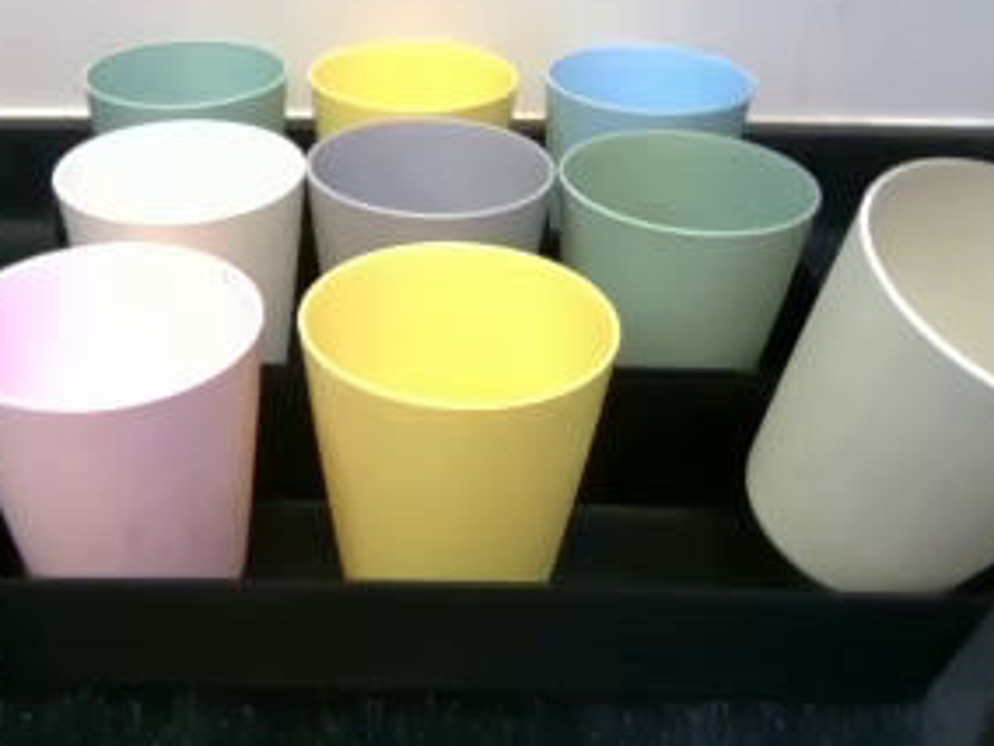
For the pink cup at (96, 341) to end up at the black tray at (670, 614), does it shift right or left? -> right
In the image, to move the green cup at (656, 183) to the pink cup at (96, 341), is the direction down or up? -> down
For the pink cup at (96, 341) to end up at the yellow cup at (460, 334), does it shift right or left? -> right
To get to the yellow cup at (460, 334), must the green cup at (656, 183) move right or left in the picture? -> left
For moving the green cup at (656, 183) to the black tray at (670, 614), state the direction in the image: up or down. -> down
